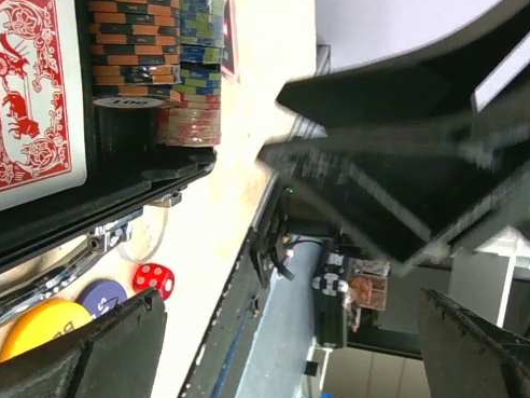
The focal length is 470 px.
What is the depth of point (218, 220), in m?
0.379
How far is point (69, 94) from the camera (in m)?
0.148
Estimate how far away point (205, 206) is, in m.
0.348
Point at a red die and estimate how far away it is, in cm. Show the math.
Pixel: (153, 275)
Endpoints: (133, 274), (174, 285)
Size in pixels = sqrt((174 - 133)^2 + (285 - 274)^2) = 42 px
True size: about 2.3 cm
Distance from the camera = focal length * true size / size in pixels = 470 * 2.3 / 42 = 25.7 cm
